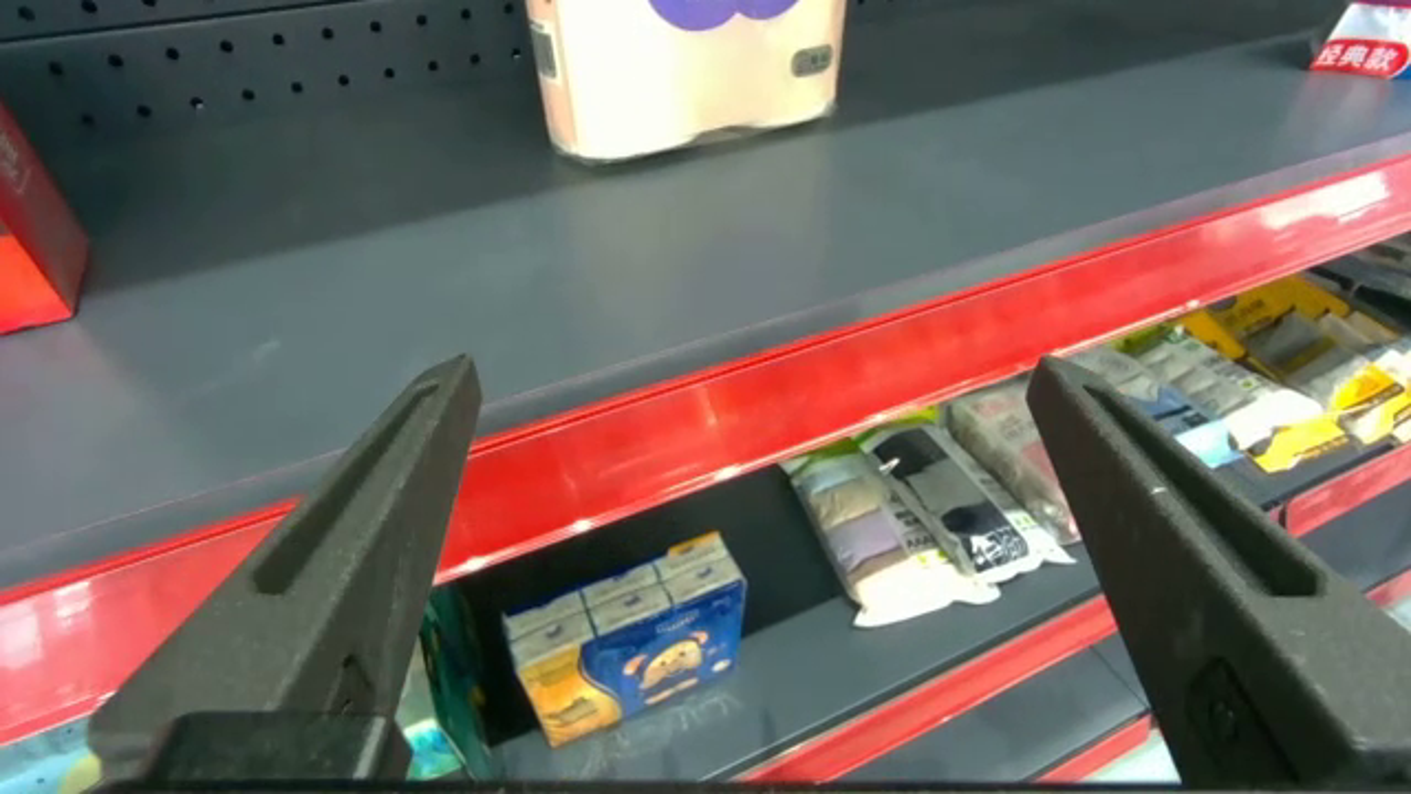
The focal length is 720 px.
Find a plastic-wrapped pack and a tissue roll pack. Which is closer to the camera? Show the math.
Plastic-wrapped pack: pixel (898, 561), depth ≈ 62.3 cm
Tissue roll pack: pixel (669, 73), depth ≈ 33.2 cm
Depths: 33.2 < 62.3
Answer: tissue roll pack
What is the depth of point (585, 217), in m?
0.318
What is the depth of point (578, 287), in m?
0.278
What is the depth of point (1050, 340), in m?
0.306
